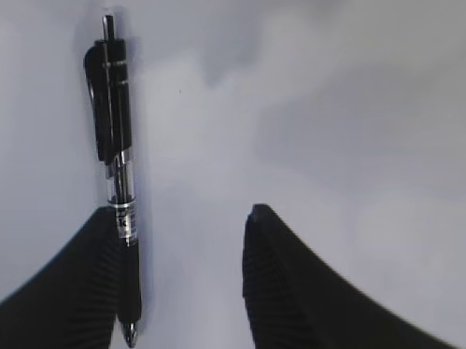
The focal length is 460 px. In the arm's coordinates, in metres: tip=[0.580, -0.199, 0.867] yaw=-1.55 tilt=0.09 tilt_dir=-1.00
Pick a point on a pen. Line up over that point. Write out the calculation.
Pen: at (118, 142)
Going straight down, the gripper lands at: (163, 120)
Error right in the picture ≈ -0.018 m
Error up in the picture ≈ -0.006 m
Picture right, in the arm's axes = (cos(yaw), sin(yaw)) = (cos(-1.55), sin(-1.55)) = (0.021, -1.000)
Picture up, in the arm's axes = (-sin(yaw), cos(yaw)) = (1.000, 0.021)
Move = error right × picture right + error up × picture up = -0.018 × (0.021, -1.000) + (-0.006) × (1.000, 0.021) = (-0.006, 0.018) m
Target = tip + move = (0.580, -0.199) + (-0.006, 0.018) = (0.574, -0.181) m
Length of the move = √((-0.006)² + 0.018²) = 0.019 m
Lined up already (within 0.02 m)? 0.019 < 0.02, so yes
